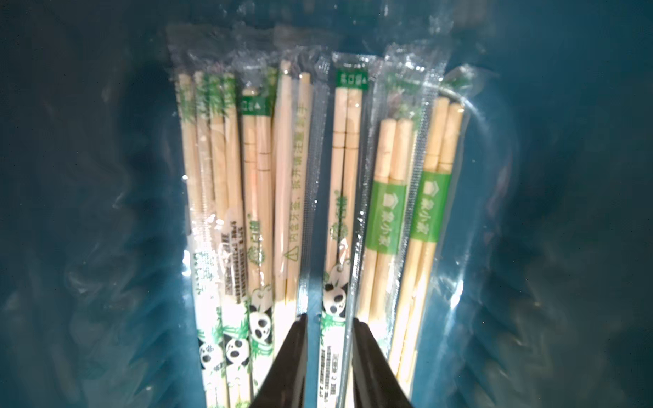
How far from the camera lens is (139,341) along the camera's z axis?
101 millimetres

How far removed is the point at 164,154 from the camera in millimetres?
93

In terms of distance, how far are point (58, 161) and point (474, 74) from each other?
128 mm

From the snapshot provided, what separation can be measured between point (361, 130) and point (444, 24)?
0.130 feet

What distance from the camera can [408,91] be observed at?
3.31 inches

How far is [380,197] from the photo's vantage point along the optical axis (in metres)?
0.093

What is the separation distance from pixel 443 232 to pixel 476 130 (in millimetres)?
40

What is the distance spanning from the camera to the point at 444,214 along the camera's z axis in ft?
0.326

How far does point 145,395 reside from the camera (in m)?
0.108

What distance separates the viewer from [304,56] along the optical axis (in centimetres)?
8.2

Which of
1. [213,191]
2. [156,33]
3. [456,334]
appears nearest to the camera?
[156,33]

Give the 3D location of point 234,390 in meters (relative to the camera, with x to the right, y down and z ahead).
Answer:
(-0.046, 0.087, 0.119)

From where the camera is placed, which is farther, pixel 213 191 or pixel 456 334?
pixel 456 334

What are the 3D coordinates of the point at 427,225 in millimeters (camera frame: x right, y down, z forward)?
(42, 8, 97)

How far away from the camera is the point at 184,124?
87 mm

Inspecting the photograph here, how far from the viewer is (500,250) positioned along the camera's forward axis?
0.098 m

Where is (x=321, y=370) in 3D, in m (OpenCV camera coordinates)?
(-0.002, 0.078, 0.118)

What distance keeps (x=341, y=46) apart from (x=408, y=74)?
0.082 feet

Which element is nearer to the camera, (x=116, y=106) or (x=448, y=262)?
(x=116, y=106)

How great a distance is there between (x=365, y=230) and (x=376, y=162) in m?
0.026

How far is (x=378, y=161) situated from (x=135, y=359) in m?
0.126

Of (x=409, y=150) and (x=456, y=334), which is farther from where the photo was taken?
(x=456, y=334)

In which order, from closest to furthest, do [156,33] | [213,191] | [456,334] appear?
[156,33] → [213,191] → [456,334]
